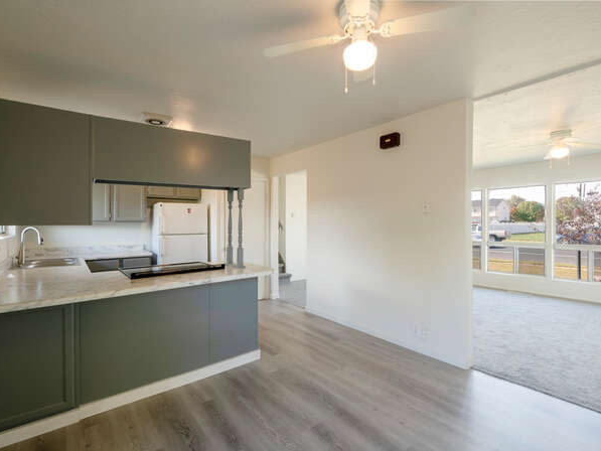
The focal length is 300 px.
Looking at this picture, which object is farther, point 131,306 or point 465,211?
point 465,211

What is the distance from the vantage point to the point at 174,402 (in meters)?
2.22

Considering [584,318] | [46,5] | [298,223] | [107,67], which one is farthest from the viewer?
[298,223]

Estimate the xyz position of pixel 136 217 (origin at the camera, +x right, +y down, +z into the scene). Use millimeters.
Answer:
(-2509, -116, 4502)

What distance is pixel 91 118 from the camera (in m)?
2.13

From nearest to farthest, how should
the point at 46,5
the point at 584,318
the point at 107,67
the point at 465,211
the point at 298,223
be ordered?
the point at 46,5 → the point at 107,67 → the point at 465,211 → the point at 584,318 → the point at 298,223

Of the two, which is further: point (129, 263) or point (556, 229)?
point (556, 229)

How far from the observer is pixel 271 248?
5.20 metres

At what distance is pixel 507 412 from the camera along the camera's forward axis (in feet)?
6.85

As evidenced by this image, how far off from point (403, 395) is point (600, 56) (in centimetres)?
276

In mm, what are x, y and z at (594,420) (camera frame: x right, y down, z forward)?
(1996, 1323, 2019)

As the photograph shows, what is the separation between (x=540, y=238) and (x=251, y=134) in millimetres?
5584

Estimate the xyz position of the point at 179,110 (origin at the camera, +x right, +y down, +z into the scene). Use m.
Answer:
(-1.22, -1.16, 2.97)

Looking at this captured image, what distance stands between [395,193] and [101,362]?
3042mm

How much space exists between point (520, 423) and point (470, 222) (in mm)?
1540

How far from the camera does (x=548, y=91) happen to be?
2.60m

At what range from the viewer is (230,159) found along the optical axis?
9.25 ft

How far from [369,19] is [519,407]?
2.75 meters

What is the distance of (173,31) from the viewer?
5.74 ft

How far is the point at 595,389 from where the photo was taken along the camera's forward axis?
2.39 metres

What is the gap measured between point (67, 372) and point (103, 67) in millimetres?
2138

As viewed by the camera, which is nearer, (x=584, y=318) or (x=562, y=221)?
(x=584, y=318)

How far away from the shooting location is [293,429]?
192 centimetres
